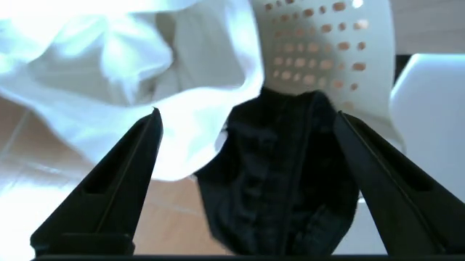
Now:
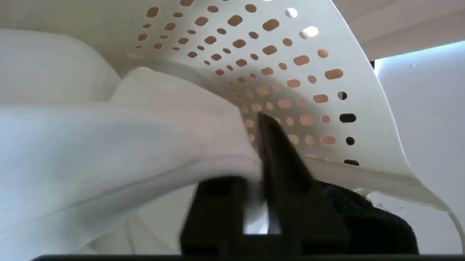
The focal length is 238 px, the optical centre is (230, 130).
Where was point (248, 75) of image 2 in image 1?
[291, 13]
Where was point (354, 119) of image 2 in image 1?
[363, 69]
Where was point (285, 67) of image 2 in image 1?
[323, 11]
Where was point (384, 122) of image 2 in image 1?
[386, 75]
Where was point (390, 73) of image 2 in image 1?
[423, 64]
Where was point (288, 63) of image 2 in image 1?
[327, 8]
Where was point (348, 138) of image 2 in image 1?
[353, 84]
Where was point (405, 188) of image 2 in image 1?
[381, 127]
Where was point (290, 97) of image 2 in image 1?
[319, 42]
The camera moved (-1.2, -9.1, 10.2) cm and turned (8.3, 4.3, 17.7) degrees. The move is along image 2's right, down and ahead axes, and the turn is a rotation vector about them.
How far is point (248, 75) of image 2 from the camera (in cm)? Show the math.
Match in image 1: (291, 13)
Lens distortion: small
With the camera's turn undone = (291, 13) rotated by (-8.3, -4.3, -17.7) degrees = (239, 45)
Parallax in y = 45 - 75 = -30 px
Pixels from centre = 45 - 130 = -85 px
Depth = (focal length · move down - pixels from centre · move ahead) / parallax = (238 · (-9.1) - (-85) · 10.2) / (-30) = (-2165.8 - (-867)) / (-30) = -1298.8 / (-30) = 43.3 cm
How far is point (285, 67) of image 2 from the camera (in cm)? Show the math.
Match in image 1: (323, 11)
Lens distortion: small
With the camera's turn undone = (323, 11) rotated by (-8.3, -4.3, -17.7) degrees = (266, 35)
Parallax in y = 35 - 67 = -32 px
Pixels from centre = 35 - 130 = -95 px
Depth = (focal length · move down - pixels from centre · move ahead) / parallax = (238 · (-9.1) - (-95) · 10.2) / (-32) = (-2165.8 - (-969)) / (-32) = -1196.8 / (-32) = 37.4 cm
